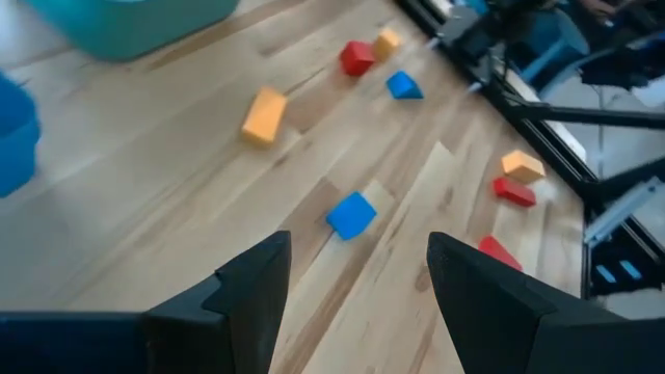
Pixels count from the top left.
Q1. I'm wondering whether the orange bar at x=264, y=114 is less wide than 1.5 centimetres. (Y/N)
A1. N

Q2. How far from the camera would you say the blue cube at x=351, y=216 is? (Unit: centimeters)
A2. 31.4 centimetres

